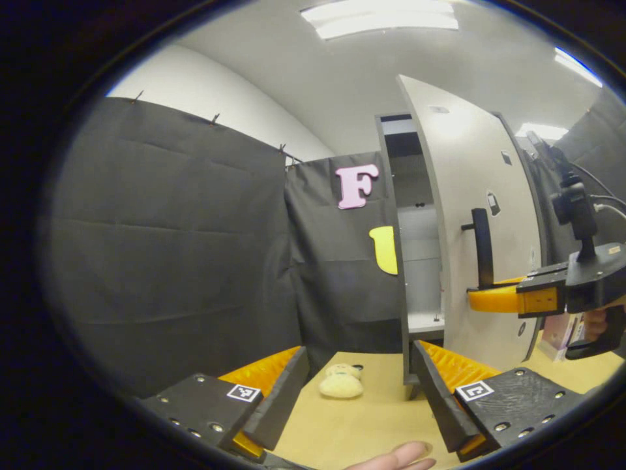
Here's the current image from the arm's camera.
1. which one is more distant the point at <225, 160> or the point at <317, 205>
The point at <317, 205>
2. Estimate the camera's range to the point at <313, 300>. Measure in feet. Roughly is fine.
Around 4 feet
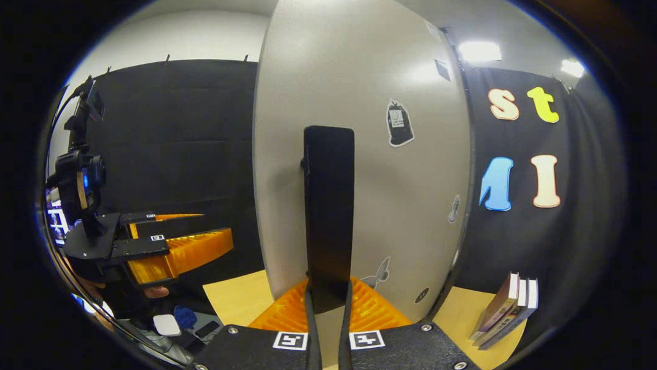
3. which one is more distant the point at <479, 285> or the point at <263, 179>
The point at <479, 285>
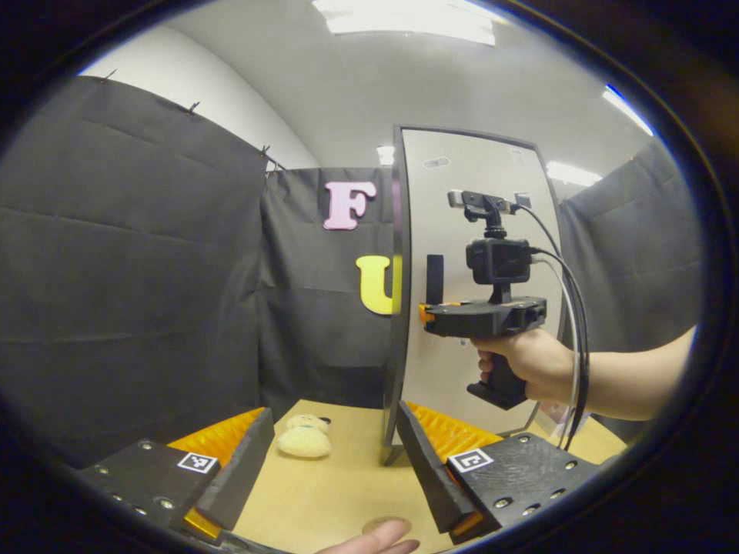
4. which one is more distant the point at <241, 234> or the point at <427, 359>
The point at <241, 234>
